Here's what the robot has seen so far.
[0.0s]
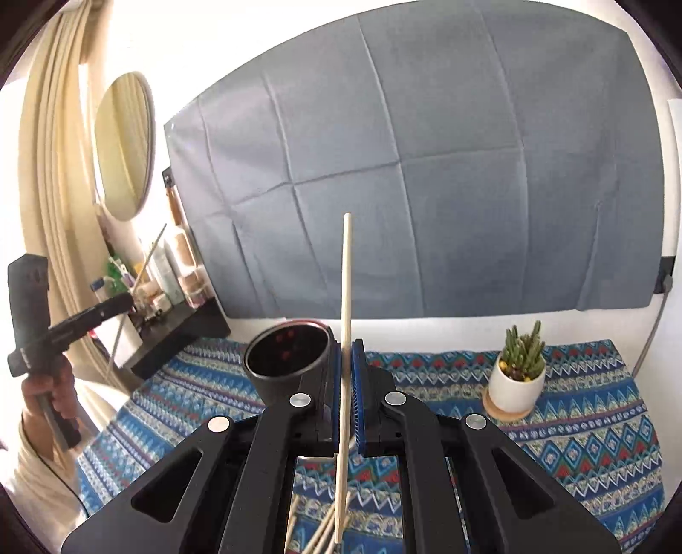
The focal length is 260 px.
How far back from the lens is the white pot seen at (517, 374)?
254 mm
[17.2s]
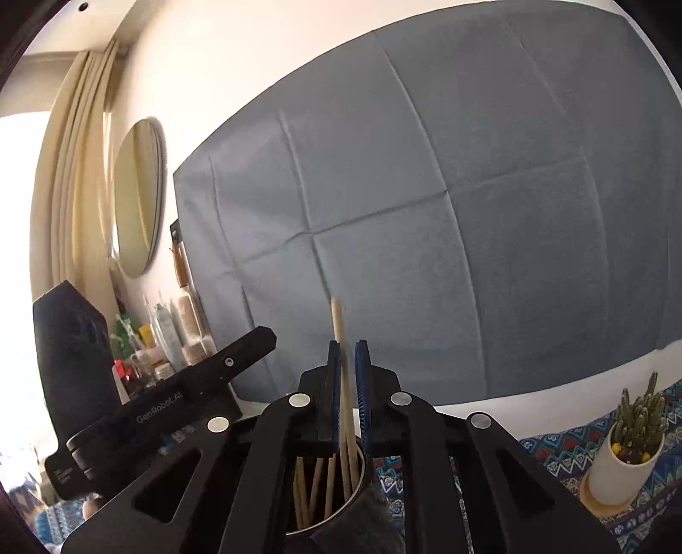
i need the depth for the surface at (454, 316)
322 mm
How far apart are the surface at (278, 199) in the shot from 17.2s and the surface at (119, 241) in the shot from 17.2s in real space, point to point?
962 mm
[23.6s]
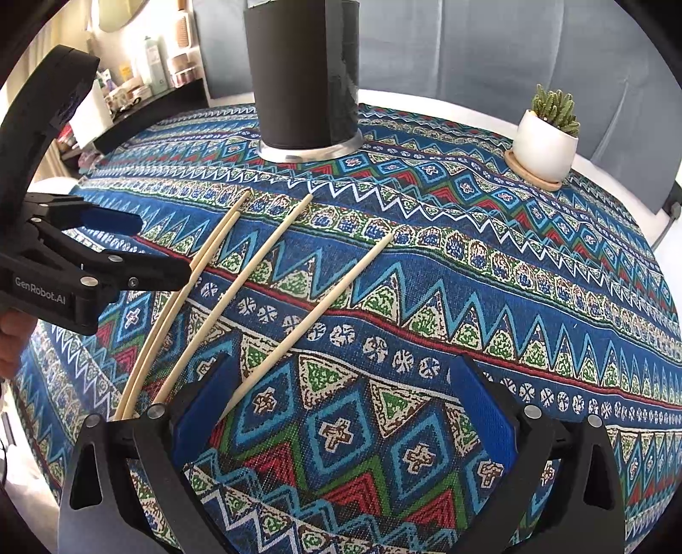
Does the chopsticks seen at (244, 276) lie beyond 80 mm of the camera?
Yes
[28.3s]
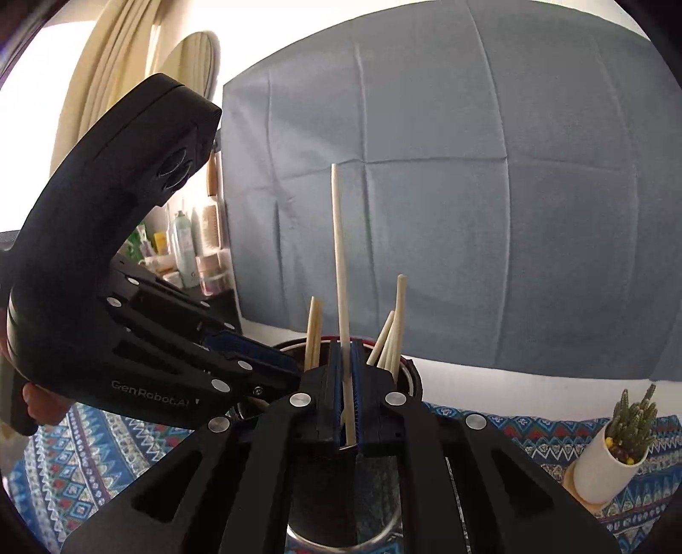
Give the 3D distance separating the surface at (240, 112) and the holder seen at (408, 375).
615 mm
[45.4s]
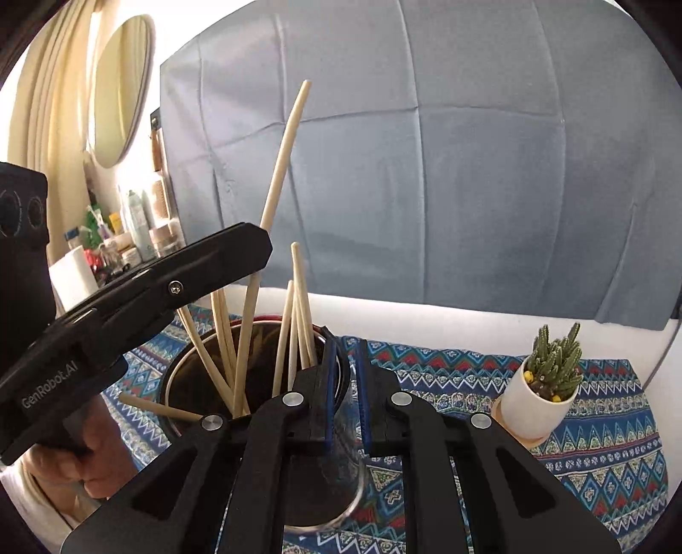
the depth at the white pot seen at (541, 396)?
170 mm
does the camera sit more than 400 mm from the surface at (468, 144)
No
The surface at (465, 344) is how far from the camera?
403 mm
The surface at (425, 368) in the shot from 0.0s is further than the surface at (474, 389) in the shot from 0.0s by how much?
69 mm
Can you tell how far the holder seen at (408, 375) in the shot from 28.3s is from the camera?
138 mm
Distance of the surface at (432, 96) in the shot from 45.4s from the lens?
266 mm
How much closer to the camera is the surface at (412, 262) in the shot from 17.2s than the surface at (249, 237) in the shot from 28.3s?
216 mm
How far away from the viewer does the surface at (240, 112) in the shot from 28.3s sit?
473 mm
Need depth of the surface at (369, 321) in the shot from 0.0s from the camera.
564 mm
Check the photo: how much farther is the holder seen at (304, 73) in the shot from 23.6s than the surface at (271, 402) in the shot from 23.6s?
57 mm
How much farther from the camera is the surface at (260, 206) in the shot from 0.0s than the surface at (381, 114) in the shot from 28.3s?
197 mm
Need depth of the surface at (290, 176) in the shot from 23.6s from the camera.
213 mm
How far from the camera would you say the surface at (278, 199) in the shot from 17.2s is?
411 mm
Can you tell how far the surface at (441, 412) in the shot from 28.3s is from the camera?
293 mm
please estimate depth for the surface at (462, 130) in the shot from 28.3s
278 mm
